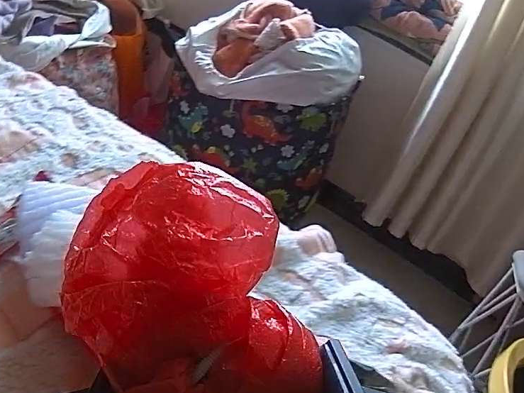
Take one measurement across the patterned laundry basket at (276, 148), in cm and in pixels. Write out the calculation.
Physical span ≈ 48.1 cm
Edge pixels: (165, 117), (331, 156)
Span in the image = sqrt((331 - 165)^2 + (156 - 117)^2) = 171 px
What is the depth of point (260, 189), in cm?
116.0
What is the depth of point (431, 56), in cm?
112.7
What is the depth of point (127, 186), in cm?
11.2
